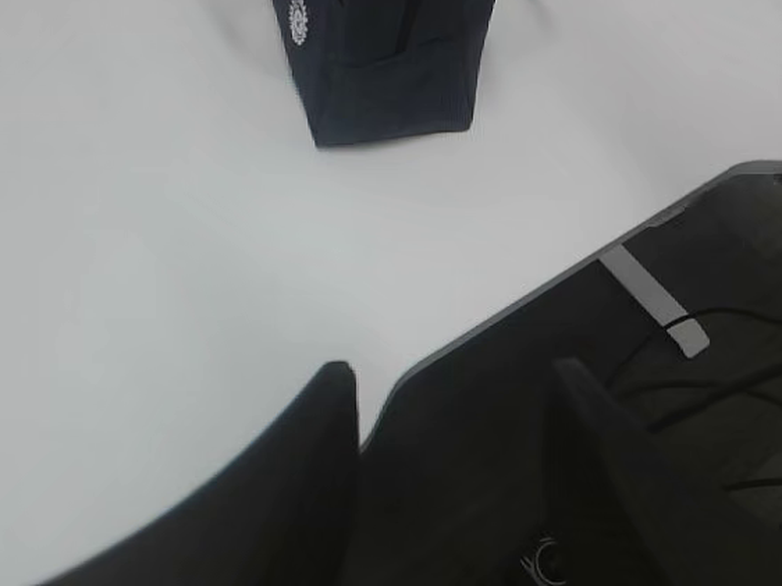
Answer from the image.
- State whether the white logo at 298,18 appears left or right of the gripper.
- Left
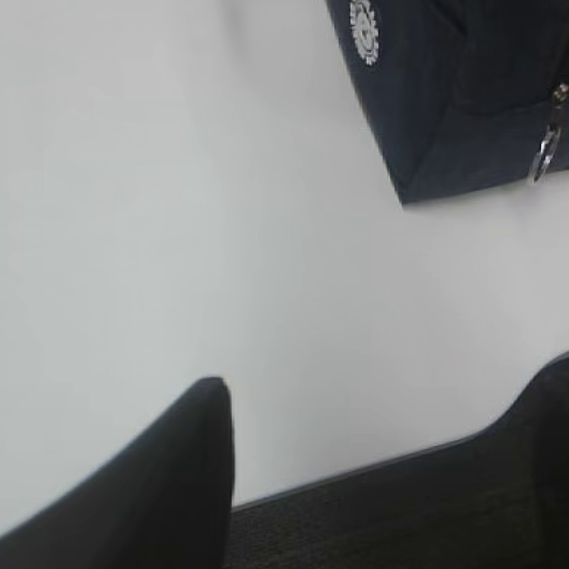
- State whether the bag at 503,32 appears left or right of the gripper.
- Right
